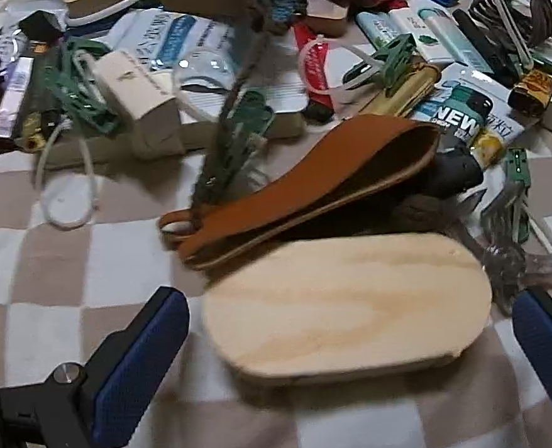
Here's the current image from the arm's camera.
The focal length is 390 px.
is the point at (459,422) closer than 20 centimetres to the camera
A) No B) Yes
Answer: B)
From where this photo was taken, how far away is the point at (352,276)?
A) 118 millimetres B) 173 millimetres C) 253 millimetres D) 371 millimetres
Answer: A)
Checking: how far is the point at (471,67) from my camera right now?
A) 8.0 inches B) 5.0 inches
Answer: A)
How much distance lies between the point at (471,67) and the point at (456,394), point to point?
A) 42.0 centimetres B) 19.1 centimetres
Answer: B)
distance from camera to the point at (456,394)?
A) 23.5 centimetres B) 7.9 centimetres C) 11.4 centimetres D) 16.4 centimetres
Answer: C)
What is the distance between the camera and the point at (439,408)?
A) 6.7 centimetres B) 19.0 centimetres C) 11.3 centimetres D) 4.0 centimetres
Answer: C)
